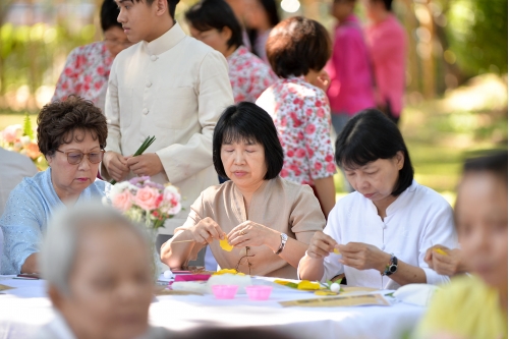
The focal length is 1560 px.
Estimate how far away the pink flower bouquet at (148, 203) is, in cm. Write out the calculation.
Edge pixels: (115, 183), (175, 215)
True size ≈ 22.8 cm
Apparent size = √((175 − 115)² + (215 − 183)²) = 68 px
Depth = focal length × true size / apparent size = 1560 × 22.8 / 68 = 523.1 cm
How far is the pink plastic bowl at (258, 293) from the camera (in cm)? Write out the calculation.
Edge pixels: (245, 289), (272, 289)
True size ≈ 8.7 cm
Apparent size = 272 − 245 = 27 px
Depth = focal length × true size / apparent size = 1560 × 8.7 / 27 = 502.7 cm
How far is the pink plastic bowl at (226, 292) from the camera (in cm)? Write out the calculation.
Edge pixels: (211, 288), (238, 288)
True size ≈ 8.9 cm
Apparent size = 238 − 211 = 27 px
Depth = focal length × true size / apparent size = 1560 × 8.9 / 27 = 514.2 cm
